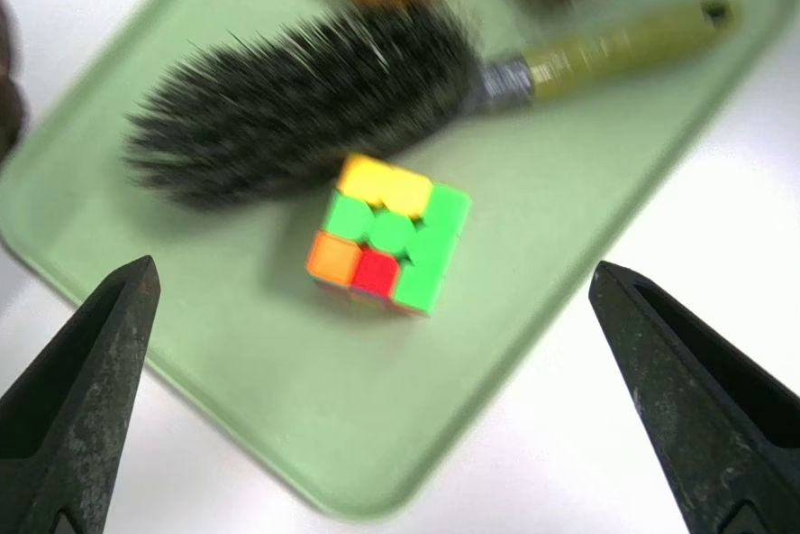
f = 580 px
Operator: After the puzzle cube at [394, 217] and the green handle trade places, the puzzle cube at [394, 217] ends up on which side of where it started in the image, right or left?
Robot: right
Operator: If the robot grabbed at the view's centre and missed the green handle, which way should the next attempt move, right or left?
Robot: right
